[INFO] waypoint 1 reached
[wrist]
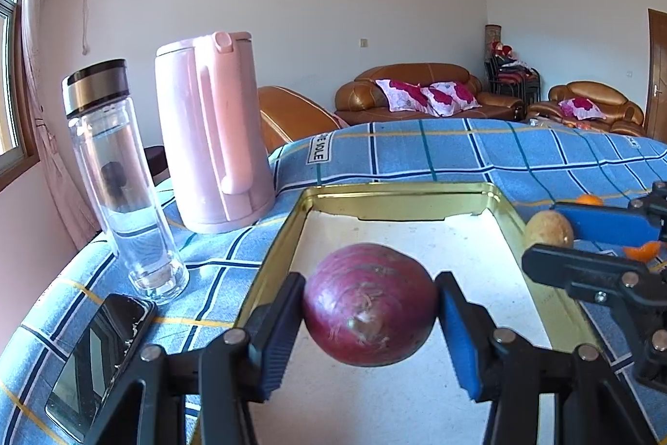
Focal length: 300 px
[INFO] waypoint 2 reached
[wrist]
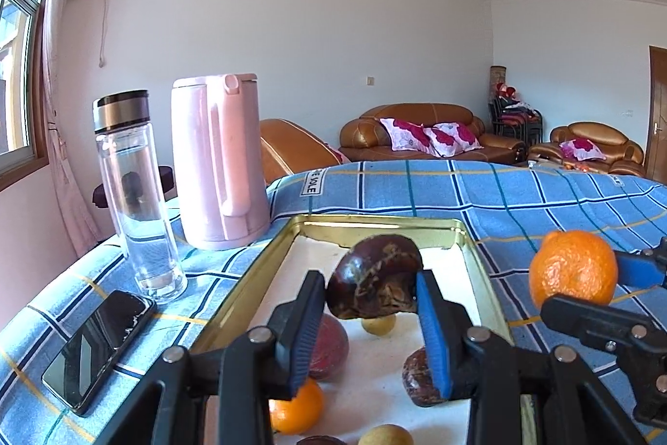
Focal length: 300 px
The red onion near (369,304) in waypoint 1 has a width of 2in.
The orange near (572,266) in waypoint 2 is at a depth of 4in.
